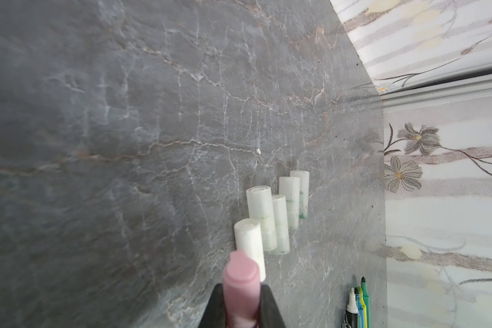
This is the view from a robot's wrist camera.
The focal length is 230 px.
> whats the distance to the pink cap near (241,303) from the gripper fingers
2.0 cm.
